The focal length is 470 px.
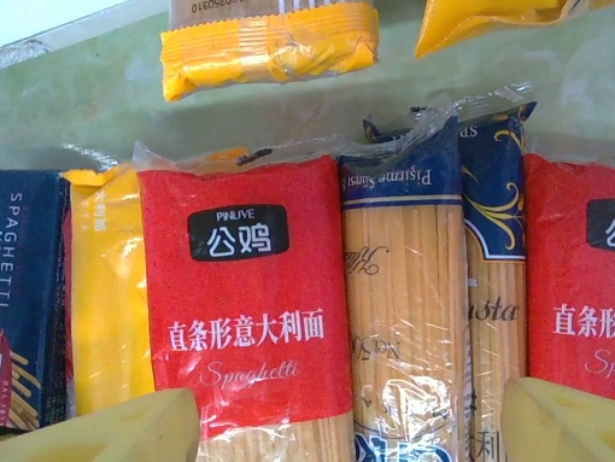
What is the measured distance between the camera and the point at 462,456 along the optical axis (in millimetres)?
180

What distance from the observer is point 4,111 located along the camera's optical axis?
0.35m

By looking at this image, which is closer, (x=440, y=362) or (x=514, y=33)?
(x=440, y=362)

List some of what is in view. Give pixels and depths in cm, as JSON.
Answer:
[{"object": "red bag", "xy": [246, 294], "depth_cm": 18.8}, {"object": "blue-ended bag", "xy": [403, 294], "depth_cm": 18.3}]

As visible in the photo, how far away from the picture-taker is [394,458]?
0.18 meters

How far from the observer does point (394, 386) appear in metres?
0.18

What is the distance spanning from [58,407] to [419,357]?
21.9cm

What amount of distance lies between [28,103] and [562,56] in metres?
0.34

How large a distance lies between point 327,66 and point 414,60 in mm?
90

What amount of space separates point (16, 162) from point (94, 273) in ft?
0.55

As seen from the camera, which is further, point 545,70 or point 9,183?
point 9,183

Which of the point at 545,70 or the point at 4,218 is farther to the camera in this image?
the point at 4,218

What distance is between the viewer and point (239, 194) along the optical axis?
0.19 meters

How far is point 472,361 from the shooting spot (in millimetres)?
192

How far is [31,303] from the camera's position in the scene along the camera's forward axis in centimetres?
28.3

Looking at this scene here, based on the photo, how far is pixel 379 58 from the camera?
0.25m

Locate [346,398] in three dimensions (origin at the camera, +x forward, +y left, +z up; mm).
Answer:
(187, -16, -67)

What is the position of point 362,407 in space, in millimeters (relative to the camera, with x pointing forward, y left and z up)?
(190, -22, -71)
